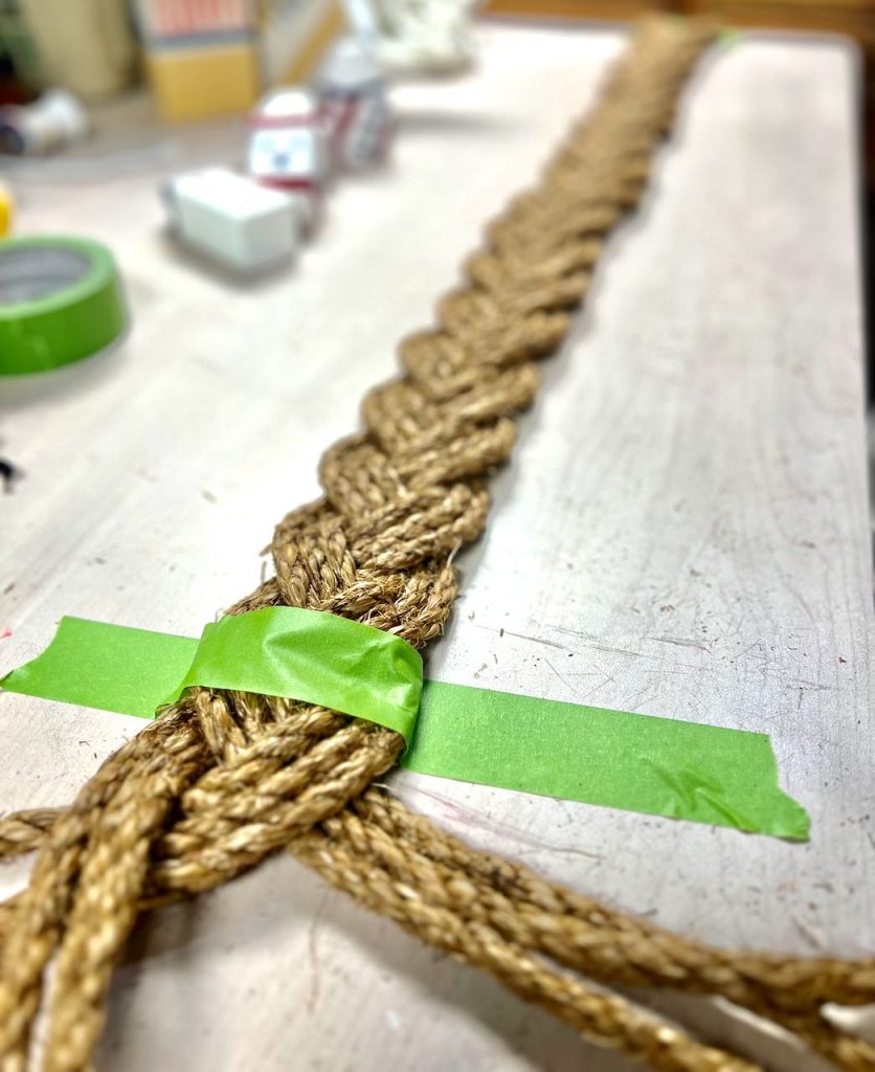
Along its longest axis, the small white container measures 0.08 m.
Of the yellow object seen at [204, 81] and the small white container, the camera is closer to the small white container.
